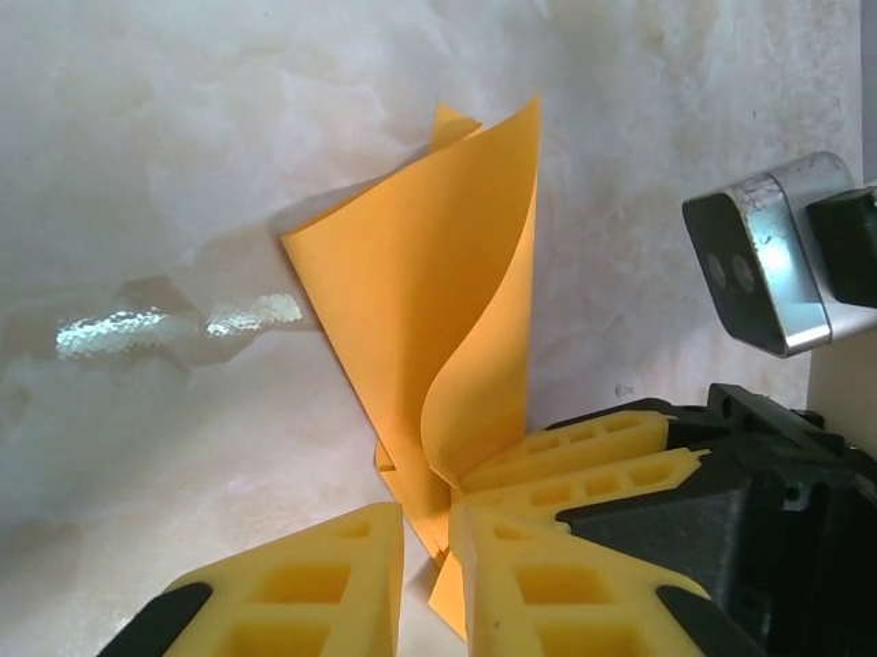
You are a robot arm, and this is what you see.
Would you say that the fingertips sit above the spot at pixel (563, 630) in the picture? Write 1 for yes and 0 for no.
1
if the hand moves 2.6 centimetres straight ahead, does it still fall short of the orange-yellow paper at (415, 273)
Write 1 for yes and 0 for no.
1
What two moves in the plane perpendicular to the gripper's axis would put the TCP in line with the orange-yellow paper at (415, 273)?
left by 0.5 centimetres, then up by 2.4 centimetres
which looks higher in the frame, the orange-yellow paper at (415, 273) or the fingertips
the orange-yellow paper at (415, 273)
